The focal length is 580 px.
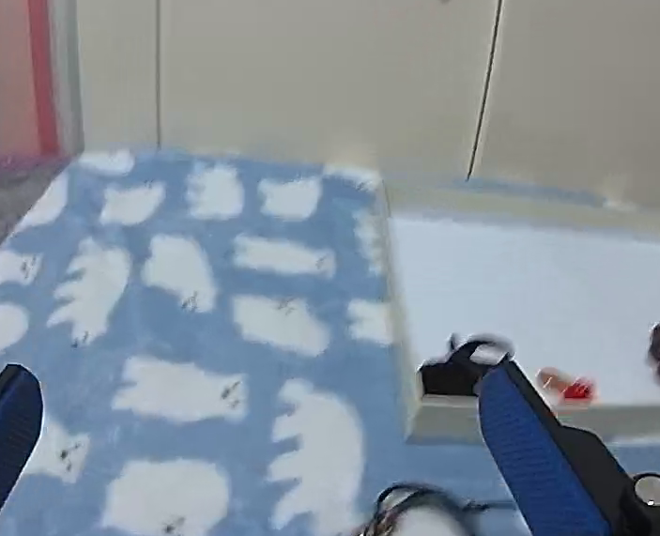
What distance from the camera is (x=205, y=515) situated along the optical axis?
0.25 metres

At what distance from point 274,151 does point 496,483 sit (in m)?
0.39

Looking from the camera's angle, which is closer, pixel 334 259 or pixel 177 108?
pixel 334 259

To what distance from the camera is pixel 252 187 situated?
1.653ft

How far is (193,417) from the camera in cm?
29.5

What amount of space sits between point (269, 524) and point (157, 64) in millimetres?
426

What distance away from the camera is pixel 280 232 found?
0.45 meters

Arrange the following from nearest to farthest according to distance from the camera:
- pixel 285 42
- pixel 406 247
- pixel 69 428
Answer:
pixel 69 428 < pixel 406 247 < pixel 285 42

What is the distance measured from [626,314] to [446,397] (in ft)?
0.69

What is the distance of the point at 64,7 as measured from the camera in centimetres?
98.9

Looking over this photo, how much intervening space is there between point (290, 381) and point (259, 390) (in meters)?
0.02

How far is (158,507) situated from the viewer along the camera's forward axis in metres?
0.25

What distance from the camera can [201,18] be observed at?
0.48m

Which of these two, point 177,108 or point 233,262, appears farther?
point 177,108

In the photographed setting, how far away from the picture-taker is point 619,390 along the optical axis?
0.35 metres

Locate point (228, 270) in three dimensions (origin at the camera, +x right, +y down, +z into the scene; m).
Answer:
(-0.071, 0.002, 0.404)

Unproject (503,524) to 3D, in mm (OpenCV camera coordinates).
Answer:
(90, 130, 265)

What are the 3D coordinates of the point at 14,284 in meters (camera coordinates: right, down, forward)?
(-0.213, 0.015, 0.353)

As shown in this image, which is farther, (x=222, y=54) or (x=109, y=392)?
(x=222, y=54)

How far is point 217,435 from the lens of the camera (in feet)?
0.95

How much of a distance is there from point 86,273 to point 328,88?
0.28 meters

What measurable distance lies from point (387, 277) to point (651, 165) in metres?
0.38

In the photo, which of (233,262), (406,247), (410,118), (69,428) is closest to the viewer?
(69,428)
